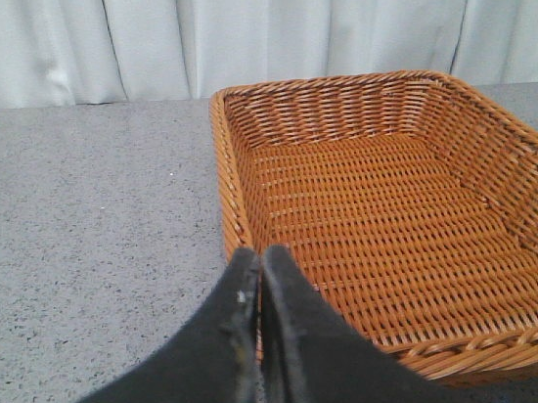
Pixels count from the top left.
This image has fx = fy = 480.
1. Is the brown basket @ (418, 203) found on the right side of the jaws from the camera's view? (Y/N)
Y
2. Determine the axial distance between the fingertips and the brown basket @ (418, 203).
Around 24.6 cm to go.
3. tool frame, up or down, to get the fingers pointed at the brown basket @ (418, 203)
You'd move down.
